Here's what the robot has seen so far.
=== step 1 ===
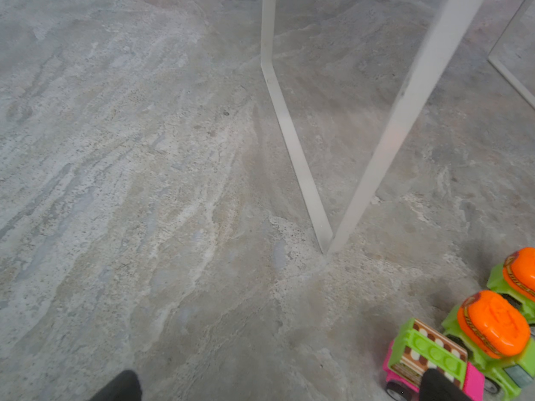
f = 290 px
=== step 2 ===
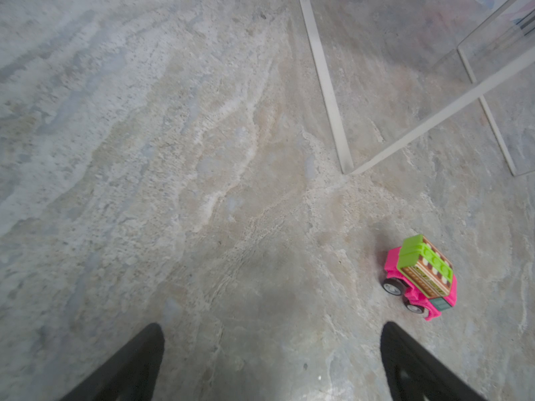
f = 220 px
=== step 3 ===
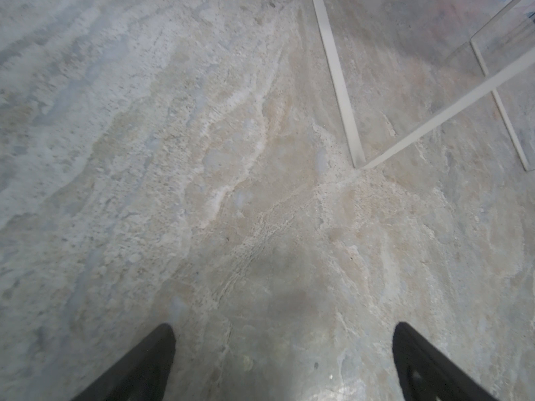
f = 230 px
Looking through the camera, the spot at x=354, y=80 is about 202 millimetres away.
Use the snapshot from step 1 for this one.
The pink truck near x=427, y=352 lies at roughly 131 millimetres from the camera.
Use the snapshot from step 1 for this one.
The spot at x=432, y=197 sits 228 millimetres from the camera.
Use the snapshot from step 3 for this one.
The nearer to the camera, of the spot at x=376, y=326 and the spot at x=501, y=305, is the spot at x=376, y=326.
